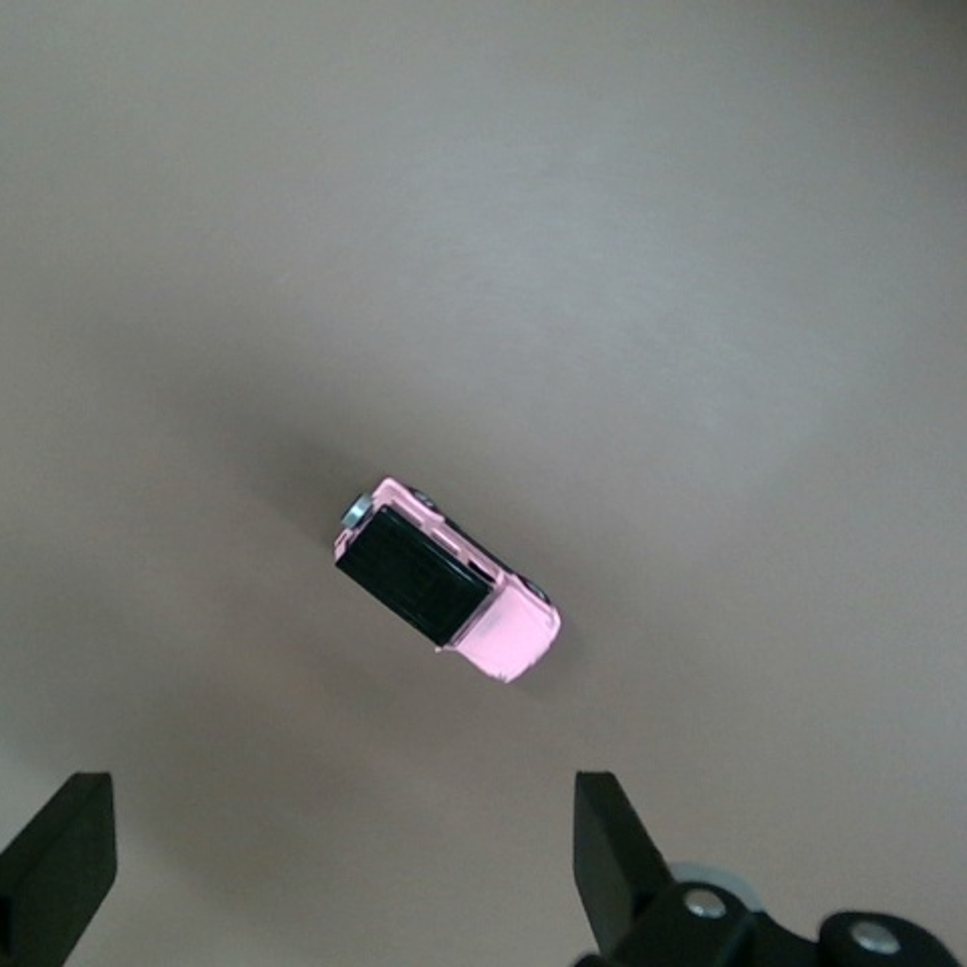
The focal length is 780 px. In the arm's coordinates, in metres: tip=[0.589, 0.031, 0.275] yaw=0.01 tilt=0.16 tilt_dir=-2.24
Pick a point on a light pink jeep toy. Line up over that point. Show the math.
Light pink jeep toy: pixel (399, 548)
Where the gripper would land: (423, 511)
Offset right in the image ≈ -0.011 m
Offset up in the image ≈ -0.014 m
Image right, in the arm's axes = (cos(yaw), sin(yaw)) = (cos(0.01), sin(0.01)) = (1.000, 0.010)
Image up, in the arm's axes = (-sin(yaw), cos(yaw)) = (-0.010, 1.000)
Move = offset right · image right + offset up · image up = -0.011 · (1.000, 0.010) + (-0.014) · (-0.010, 1.000) = (-0.011, -0.014) m
Target = tip + move = (0.589, 0.031) + (-0.011, -0.014) = (0.578, 0.017) m
Length of the move = √((-0.011)² + (-0.014)²) = 0.018 m
Lined up before the move (within 0.02 m)? 0.018 < 0.02, so yes
